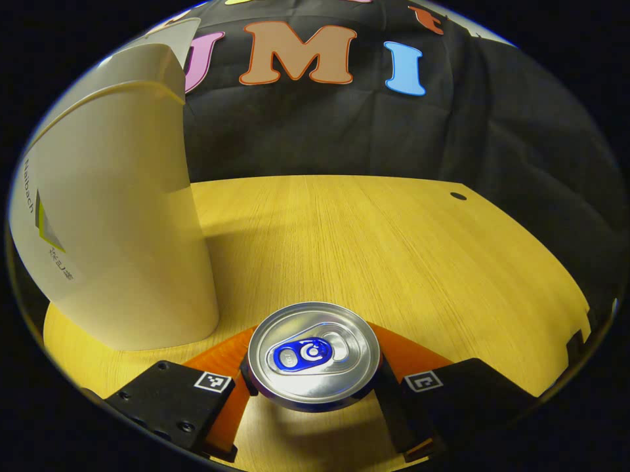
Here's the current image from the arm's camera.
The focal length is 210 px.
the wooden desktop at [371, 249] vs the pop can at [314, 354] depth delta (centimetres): 20.9
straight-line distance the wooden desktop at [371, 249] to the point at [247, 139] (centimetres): 50.3
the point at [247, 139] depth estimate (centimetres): 53.1
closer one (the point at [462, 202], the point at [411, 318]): point at [411, 318]
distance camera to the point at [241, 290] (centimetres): 23.0
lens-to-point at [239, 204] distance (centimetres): 42.5
